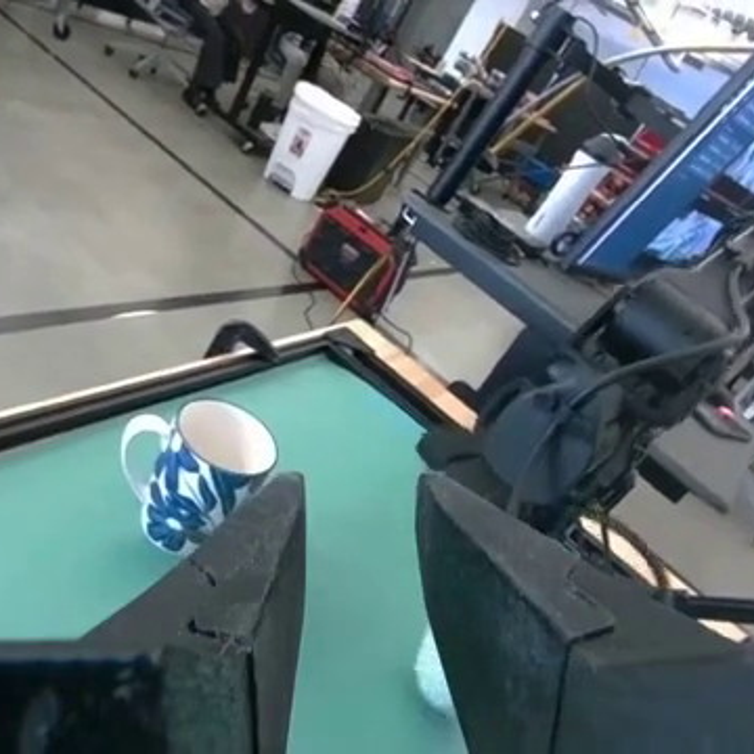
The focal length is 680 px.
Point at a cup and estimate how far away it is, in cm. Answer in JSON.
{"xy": [214, 468], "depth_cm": 48.5}
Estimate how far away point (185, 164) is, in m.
3.818
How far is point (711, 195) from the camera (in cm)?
106.3
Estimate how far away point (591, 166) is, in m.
1.425
